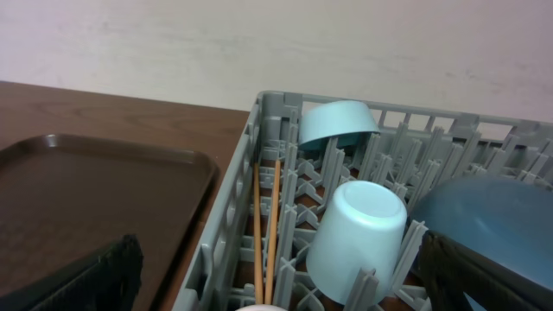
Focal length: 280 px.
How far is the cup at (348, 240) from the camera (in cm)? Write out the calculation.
True size ≈ 6.3 cm
Endpoints: (317, 231), (397, 256)
Size in pixels = sqrt((397 - 317)^2 + (256 - 231)^2) = 84 px
Distance = focal length * true size / size in pixels = 280 * 6.3 / 84 = 21.0 cm
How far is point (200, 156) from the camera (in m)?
0.427
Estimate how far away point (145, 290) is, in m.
0.250
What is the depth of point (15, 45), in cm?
61.0
